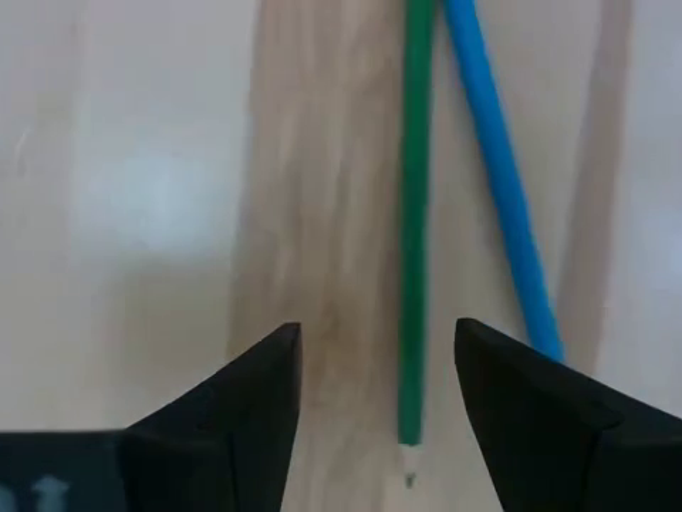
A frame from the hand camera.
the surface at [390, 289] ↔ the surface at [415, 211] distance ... 0.022 m.
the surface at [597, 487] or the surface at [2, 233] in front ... The surface at [597, 487].
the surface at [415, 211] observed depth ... 0.124 m.
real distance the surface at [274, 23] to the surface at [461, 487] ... 0.139 m.
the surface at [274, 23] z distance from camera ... 0.118 m.
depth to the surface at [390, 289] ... 0.127 m.
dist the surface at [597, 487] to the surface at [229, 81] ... 0.113 m.
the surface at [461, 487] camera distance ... 0.134 m.
